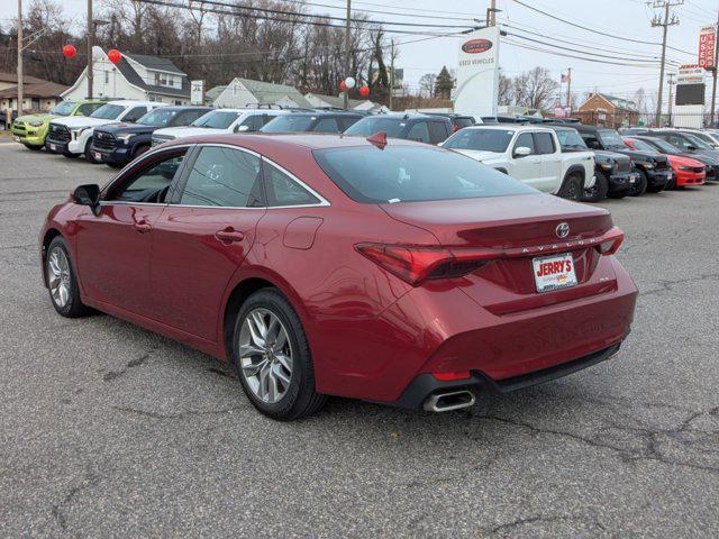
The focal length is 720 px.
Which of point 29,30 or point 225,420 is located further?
point 29,30

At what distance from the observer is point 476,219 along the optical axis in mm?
3428

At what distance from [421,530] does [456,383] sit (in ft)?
2.20

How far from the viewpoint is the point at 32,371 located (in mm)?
4680

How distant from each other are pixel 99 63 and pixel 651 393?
76.3 m

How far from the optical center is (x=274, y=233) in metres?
3.80

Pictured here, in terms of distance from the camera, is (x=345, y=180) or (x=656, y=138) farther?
(x=656, y=138)

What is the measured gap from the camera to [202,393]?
171 inches

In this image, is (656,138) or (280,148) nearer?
(280,148)

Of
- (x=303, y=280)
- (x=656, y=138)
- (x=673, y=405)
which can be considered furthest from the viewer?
(x=656, y=138)

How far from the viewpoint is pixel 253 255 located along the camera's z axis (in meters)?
3.86

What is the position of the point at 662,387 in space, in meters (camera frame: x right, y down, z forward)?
(1.89, 0.74, 4.52)

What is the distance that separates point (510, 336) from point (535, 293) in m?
0.28

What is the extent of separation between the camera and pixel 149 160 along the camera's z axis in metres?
5.02

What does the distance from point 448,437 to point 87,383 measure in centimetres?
227

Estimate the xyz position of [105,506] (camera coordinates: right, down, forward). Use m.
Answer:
(-1.06, 0.99, 3.03)

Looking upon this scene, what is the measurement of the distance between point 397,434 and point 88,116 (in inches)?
898

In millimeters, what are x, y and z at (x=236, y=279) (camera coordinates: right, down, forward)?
(-675, 52, 3971)

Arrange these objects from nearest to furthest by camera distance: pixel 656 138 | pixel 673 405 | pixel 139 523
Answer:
pixel 139 523 < pixel 673 405 < pixel 656 138

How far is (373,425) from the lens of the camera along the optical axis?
3.90m

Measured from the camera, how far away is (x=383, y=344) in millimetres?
3289

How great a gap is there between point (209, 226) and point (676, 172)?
65.3 feet

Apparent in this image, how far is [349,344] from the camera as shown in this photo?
3.39 metres
